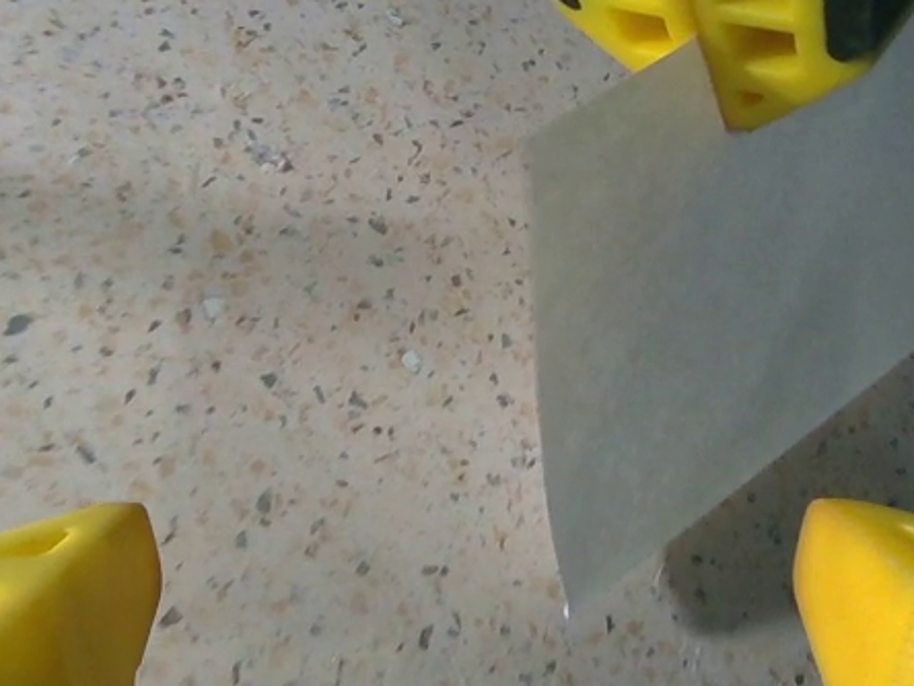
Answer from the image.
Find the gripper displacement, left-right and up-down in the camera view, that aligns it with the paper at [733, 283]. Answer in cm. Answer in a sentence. Centering the claw on the paper at [733, 283] means moving it 4.6 centimetres to the right and 0.3 centimetres up.
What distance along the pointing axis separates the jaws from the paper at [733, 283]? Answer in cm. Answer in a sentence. The along-axis distance from the fingertips to the paper at [733, 283] works out to 5.8 centimetres.
